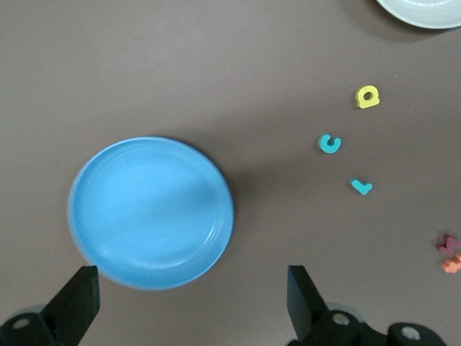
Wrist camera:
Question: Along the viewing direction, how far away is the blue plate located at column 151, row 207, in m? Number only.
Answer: 0.408

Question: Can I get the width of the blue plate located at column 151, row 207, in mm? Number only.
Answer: 198

